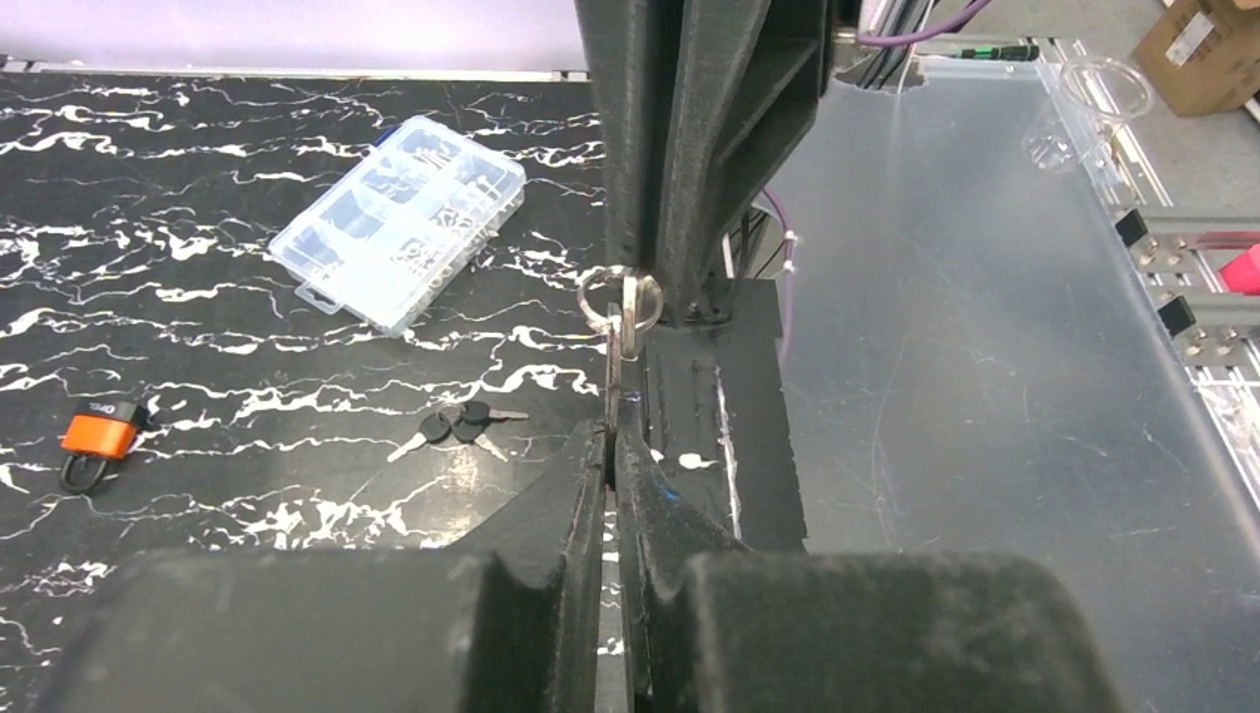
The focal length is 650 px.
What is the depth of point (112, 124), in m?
0.66
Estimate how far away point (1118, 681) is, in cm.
45.8
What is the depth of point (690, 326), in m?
0.58
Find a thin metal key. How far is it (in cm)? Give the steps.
Position in the image: (434, 427)
Opposite edges: (386, 460), (448, 419)
Size in pixels = √((448 − 386)² + (460 − 419)²) = 74 px
True size ≈ 5.7 cm
Distance from the camera = focal length × true size / size in pixels = 650 × 5.7 / 74 = 50.1 cm
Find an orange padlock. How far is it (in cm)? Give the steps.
Position in the image: (107, 424)
Opposite edges: (67, 489), (119, 402)
Size in pixels = √((119 − 67)² + (489 − 402)²) = 101 px
True size ≈ 7.3 cm
Distance from the camera = focal length × true size / size in pixels = 650 × 7.3 / 101 = 47.0 cm
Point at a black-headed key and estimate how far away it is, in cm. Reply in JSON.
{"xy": [479, 415], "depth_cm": 52.1}
